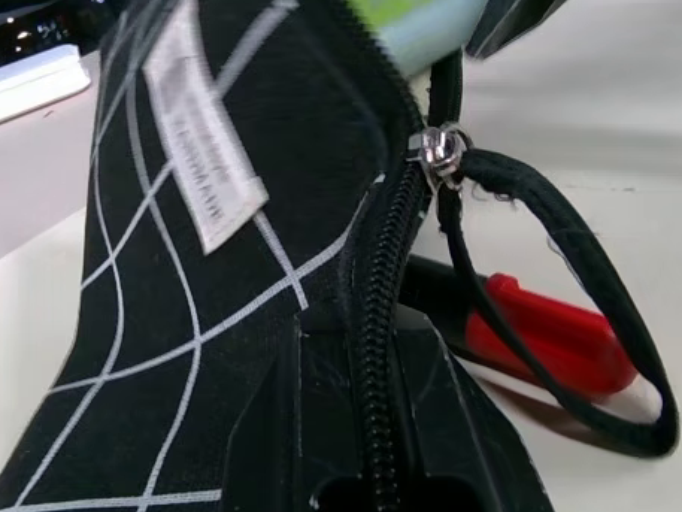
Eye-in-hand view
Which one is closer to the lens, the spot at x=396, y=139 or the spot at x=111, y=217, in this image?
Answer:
the spot at x=396, y=139
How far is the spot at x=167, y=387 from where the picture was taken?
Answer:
0.133 m
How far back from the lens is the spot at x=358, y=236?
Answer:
0.087 m
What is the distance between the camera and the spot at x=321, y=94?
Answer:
0.118 m
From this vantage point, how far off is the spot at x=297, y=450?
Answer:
0.061 m
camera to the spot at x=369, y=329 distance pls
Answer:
0.075 m
